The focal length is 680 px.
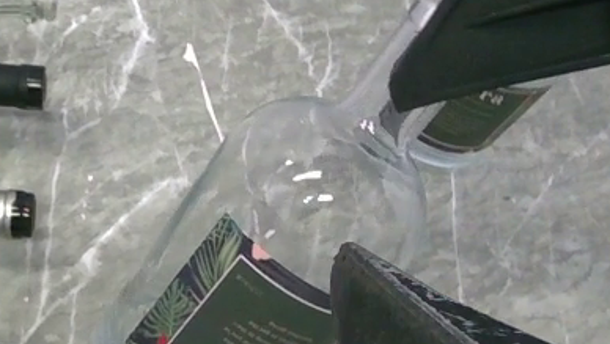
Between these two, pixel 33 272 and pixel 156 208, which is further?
pixel 156 208

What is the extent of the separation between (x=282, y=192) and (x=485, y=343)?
0.174 m

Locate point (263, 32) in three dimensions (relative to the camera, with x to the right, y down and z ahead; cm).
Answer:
(-3.6, -11.5, 56.5)

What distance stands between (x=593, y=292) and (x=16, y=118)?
0.433m

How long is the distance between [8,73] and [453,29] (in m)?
0.281

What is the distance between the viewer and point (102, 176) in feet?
1.493

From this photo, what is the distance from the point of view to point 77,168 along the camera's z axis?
451 mm

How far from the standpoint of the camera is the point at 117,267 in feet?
1.401

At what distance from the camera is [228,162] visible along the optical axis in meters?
0.274

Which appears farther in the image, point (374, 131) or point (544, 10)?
point (374, 131)

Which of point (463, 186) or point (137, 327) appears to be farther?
point (463, 186)

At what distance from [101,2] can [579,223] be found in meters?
0.409

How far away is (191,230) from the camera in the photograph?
0.917ft

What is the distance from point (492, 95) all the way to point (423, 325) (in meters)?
0.375

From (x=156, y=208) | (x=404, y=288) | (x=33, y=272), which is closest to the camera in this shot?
(x=404, y=288)

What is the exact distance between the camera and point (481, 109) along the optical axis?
1.549ft

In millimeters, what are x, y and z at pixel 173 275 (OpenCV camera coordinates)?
(-56, 44, 282)

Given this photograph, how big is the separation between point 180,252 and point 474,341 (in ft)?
0.660

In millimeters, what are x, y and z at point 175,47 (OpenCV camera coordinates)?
(-103, -98, 528)

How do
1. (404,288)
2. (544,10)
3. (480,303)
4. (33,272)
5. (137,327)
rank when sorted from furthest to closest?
(480,303) → (33,272) → (137,327) → (544,10) → (404,288)

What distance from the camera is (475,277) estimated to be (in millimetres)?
512

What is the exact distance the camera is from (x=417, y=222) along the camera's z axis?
0.947ft

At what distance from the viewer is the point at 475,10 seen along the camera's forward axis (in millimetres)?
246
